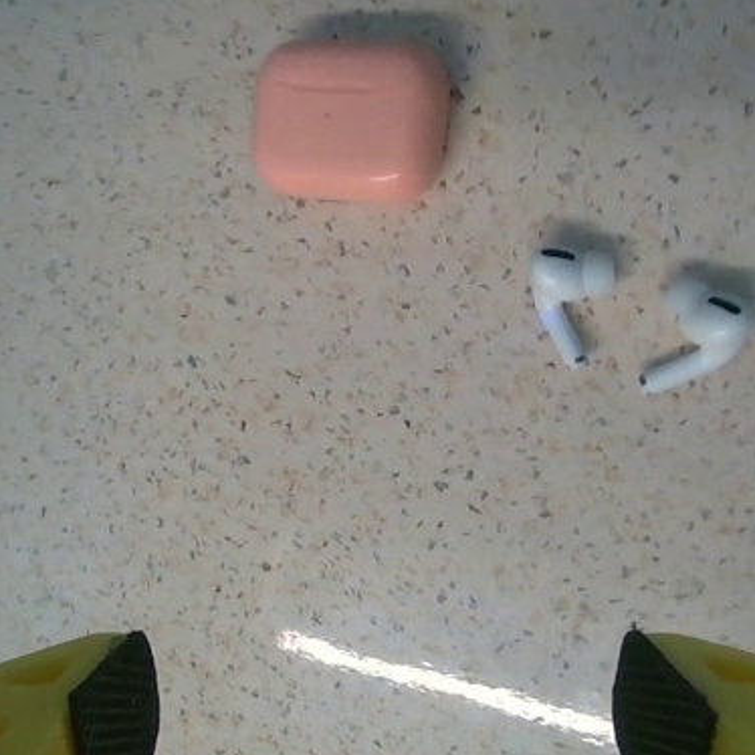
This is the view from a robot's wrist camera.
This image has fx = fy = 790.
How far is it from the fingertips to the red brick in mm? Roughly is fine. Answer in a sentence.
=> I don't see any red brick in this image.
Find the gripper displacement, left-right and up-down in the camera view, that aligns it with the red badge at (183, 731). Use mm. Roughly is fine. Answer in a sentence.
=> This photo doesn't show any red badge.
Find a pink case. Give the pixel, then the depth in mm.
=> (352, 118), 216 mm
